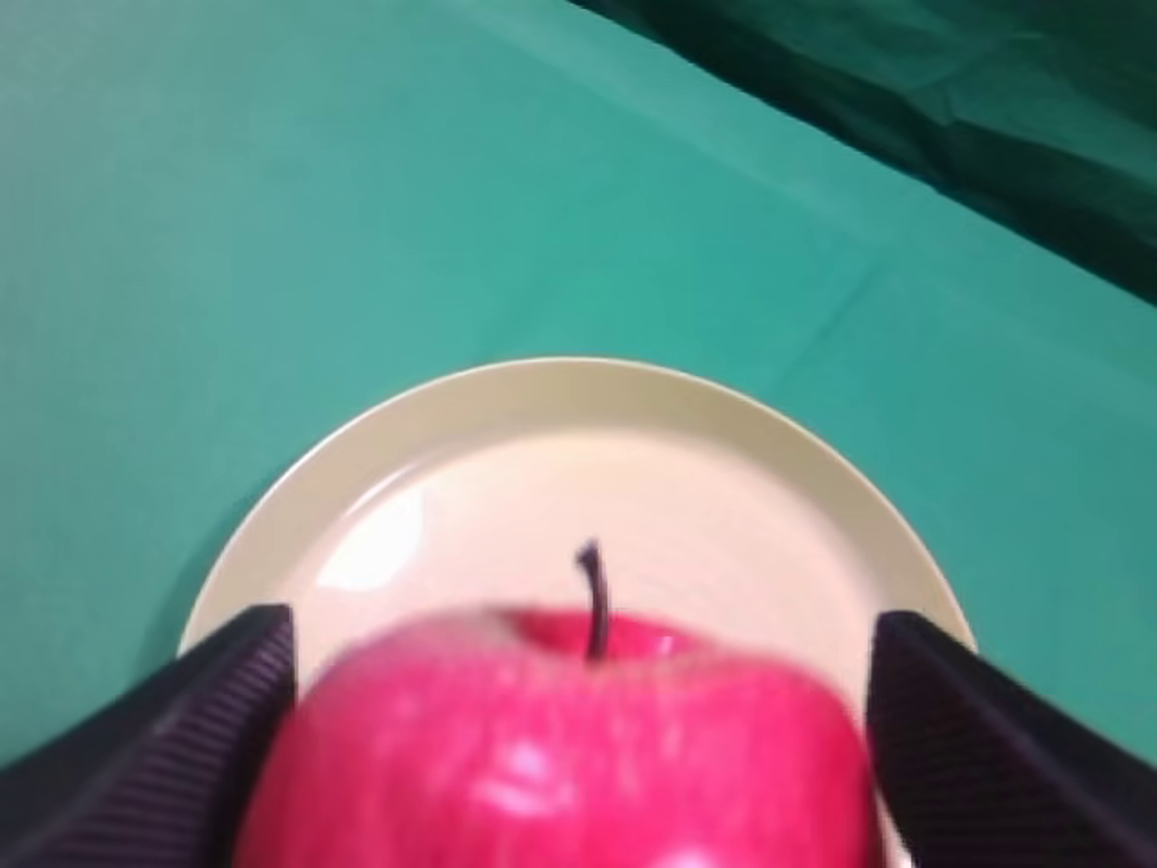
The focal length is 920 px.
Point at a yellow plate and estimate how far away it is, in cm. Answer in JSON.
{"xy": [545, 471], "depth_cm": 27.0}
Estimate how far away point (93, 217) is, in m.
0.327
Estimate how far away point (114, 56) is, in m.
0.387
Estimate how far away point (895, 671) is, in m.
0.114
